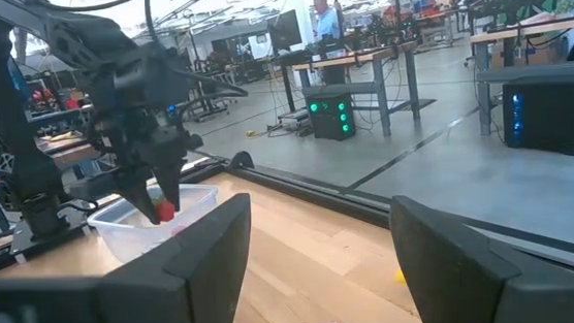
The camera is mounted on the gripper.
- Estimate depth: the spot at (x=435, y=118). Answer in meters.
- 3.687 meters
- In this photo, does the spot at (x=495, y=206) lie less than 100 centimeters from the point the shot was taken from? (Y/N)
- N
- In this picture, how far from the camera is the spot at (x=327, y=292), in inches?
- 14.0 inches
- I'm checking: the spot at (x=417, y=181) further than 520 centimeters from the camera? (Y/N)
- N
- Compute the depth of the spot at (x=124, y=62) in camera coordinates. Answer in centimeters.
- 40.8 centimeters
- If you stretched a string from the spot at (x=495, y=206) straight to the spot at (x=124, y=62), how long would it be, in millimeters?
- 2085 millimeters
